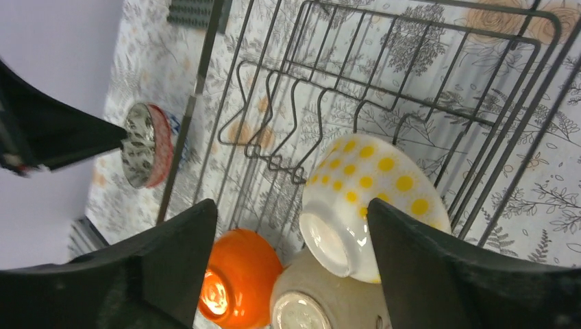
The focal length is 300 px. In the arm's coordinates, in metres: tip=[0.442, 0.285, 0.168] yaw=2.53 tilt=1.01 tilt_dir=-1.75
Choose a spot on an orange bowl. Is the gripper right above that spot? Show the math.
Orange bowl: at (244, 266)
Where the gripper would land: (334, 196)
Error right in the picture ≈ -0.129 m
Error up in the picture ≈ -0.084 m
Picture right, in the arm's axes = (cos(yaw), sin(yaw)) = (cos(2.53), sin(2.53)) = (-0.819, 0.574)
Picture up, in the arm's axes = (-sin(yaw), cos(yaw)) = (-0.574, -0.819)
Move = error right × picture right + error up × picture up = -0.129 × (-0.819, 0.574) + (-0.084) × (-0.574, -0.819) = (0.154, -0.005) m
Goal = tip + move = (0.442, 0.285) + (0.154, -0.005) = (0.596, 0.280) m
Length of the move = √(0.154² + (-0.005)²) = 0.154 m
Lined up (within 0.02 m)? 0.154 ≥ 0.02, so no
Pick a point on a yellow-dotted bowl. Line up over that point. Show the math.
Yellow-dotted bowl: at (366, 171)
Where the gripper would land: (334, 196)
Error right in the picture ≈ 0.018 m
Error up in the picture ≈ 0.016 m
Picture right, in the arm's axes = (cos(yaw), sin(yaw)) = (cos(2.53), sin(2.53)) = (-0.819, 0.574)
Picture up, in the arm's axes = (-sin(yaw), cos(yaw)) = (-0.574, -0.819)
Move = error right × picture right + error up × picture up = 0.018 × (-0.819, 0.574) + 0.016 × (-0.574, -0.819) = (-0.024, -0.003) m
Goal = tip + move = (0.442, 0.285) + (-0.024, -0.003) = (0.418, 0.282) m
Length of the move = √((-0.024)² + (-0.003)²) = 0.024 m
Lined up already (within 0.02 m)? 0.024 ≥ 0.02, so no
